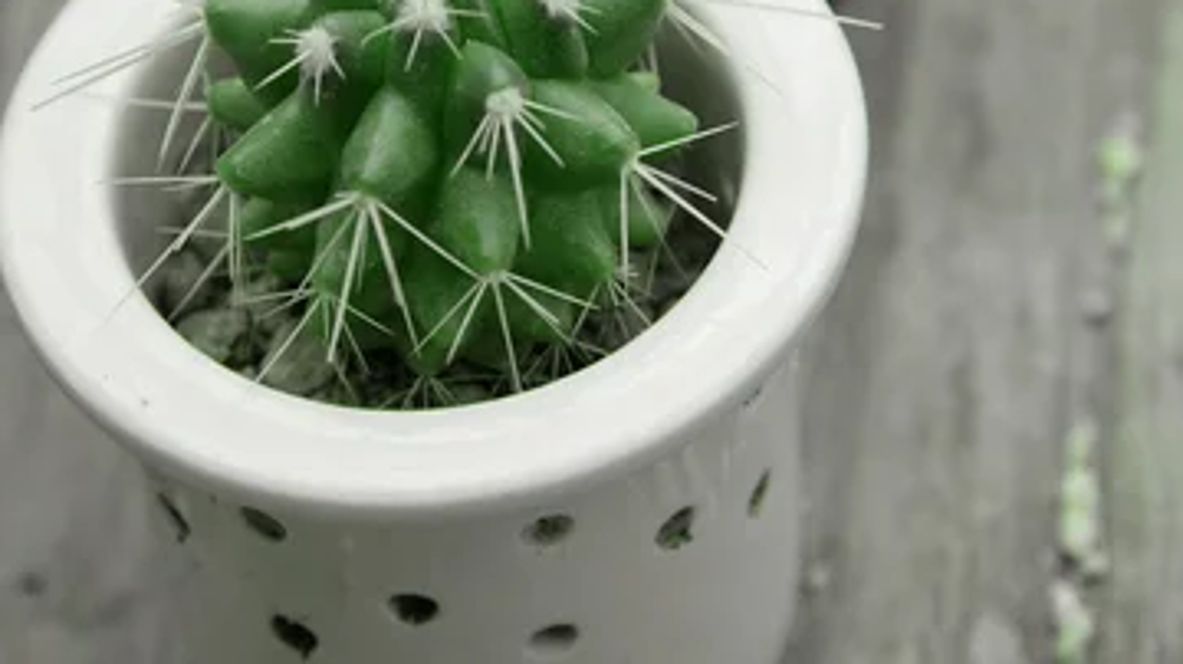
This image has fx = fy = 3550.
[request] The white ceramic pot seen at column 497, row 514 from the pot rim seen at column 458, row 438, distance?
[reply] Estimated: 0.007 metres.
